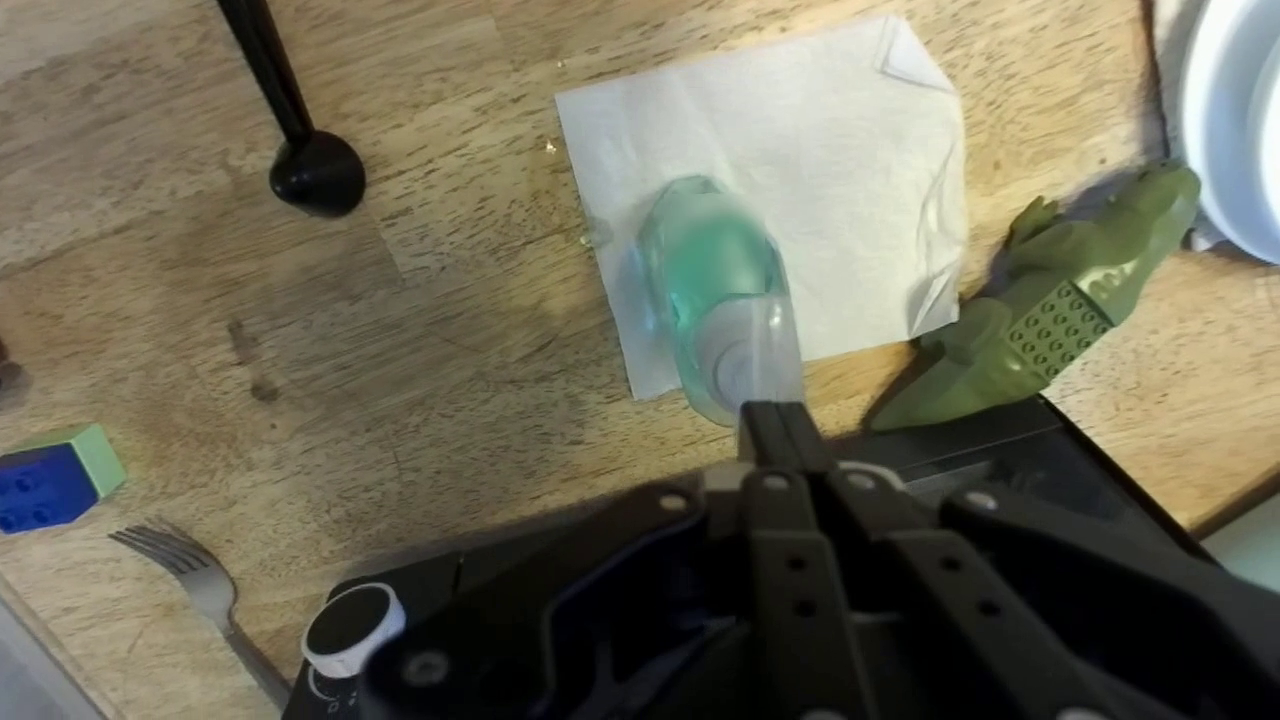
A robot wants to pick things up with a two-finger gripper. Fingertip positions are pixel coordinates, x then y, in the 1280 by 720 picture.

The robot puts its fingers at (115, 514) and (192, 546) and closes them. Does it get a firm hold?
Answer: No

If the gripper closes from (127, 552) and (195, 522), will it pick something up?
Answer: Yes

